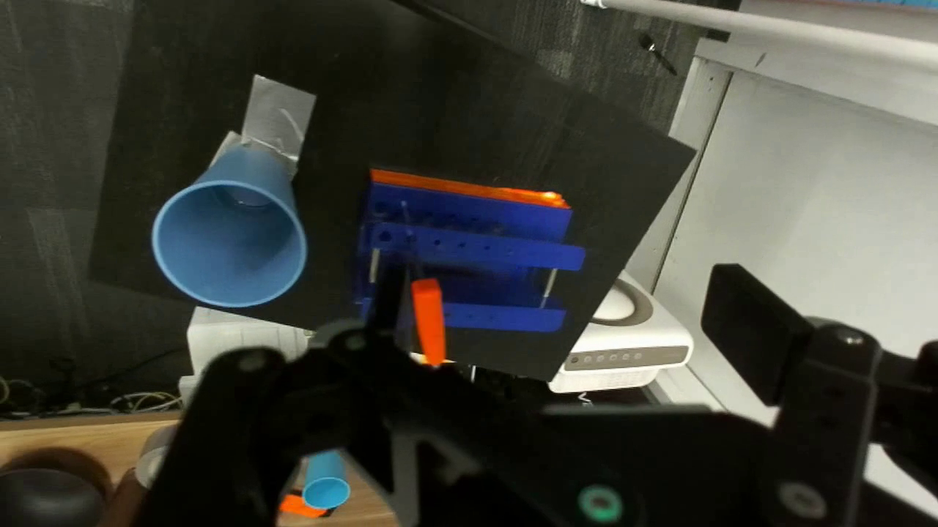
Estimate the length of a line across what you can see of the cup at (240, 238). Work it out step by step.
Real span ≈ 9.6 cm
Edges: (193, 183), (285, 291)
Span in the image = √((285 - 193)² + (291 - 183)²) = 142 px
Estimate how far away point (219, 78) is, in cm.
40.2
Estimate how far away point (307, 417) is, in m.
0.112
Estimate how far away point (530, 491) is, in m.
0.070
